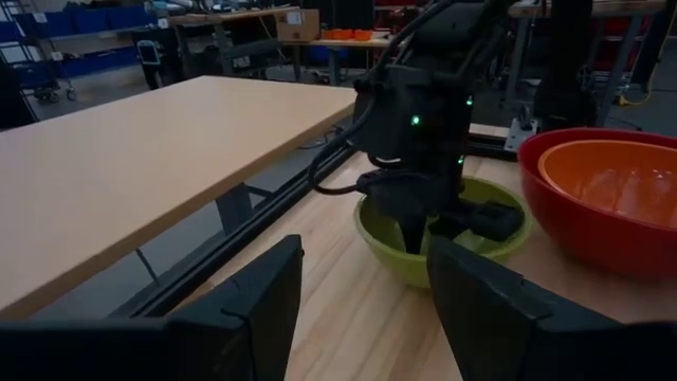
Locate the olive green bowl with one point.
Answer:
(386, 246)

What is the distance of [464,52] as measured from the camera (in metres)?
0.29

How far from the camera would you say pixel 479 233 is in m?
0.32

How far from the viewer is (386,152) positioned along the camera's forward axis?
0.925 ft

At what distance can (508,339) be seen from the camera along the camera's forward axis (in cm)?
6.6

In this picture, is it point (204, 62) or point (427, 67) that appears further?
point (204, 62)

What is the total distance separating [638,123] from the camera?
262.6cm

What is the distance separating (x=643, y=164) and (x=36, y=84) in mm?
5280

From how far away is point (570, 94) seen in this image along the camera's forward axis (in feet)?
1.77

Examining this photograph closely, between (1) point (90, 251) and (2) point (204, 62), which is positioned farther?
(2) point (204, 62)

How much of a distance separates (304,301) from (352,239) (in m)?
0.12

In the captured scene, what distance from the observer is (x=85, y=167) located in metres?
0.66

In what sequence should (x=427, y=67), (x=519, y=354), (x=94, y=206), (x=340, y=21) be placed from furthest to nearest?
(x=340, y=21) → (x=94, y=206) → (x=427, y=67) → (x=519, y=354)

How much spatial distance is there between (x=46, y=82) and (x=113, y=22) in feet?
3.40

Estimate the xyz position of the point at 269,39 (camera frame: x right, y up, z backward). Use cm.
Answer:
(-73.0, 157.1, -347.4)

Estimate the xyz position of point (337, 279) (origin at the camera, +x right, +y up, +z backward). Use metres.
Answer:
(-0.004, -0.106, -0.421)

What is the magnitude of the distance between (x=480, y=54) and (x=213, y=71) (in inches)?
147.82

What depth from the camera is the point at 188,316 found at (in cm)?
5.7
